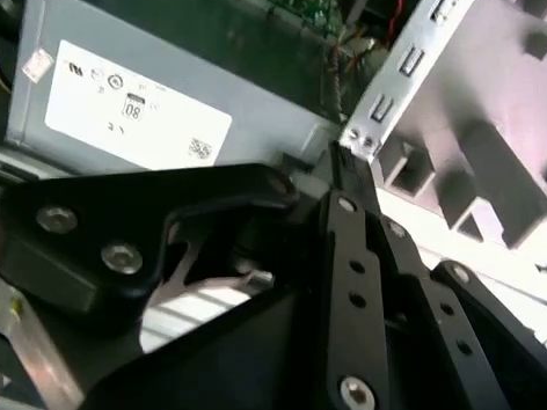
Which sits closer to the camera, the spot at pixel (414, 249) or the spot at pixel (219, 366), in this frame? Answer: spot at pixel (219, 366)
between the spot at pixel (30, 68) and the spot at pixel (482, 234) which is further from camera Answer: spot at pixel (482, 234)
Between the spot at pixel (345, 158) and the spot at pixel (454, 173), which is nearer the lens? Answer: spot at pixel (345, 158)
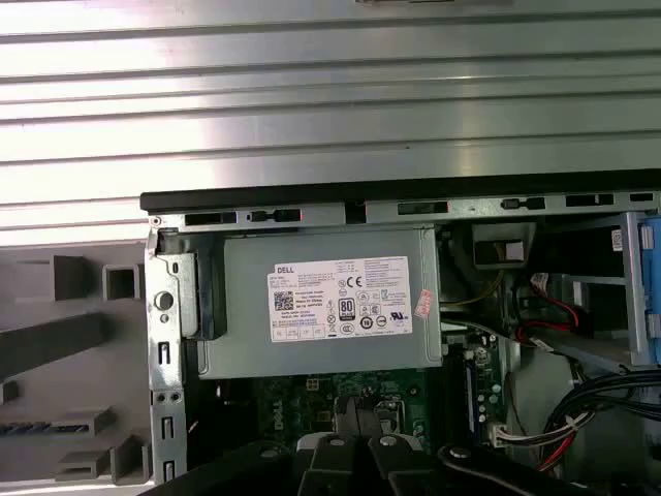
Which sits closer to the camera, the spot at pixel (39, 347) or the spot at pixel (174, 94), in this frame? Answer: spot at pixel (39, 347)
between the spot at pixel (364, 358) and the spot at pixel (45, 81) which is further from camera Answer: spot at pixel (45, 81)
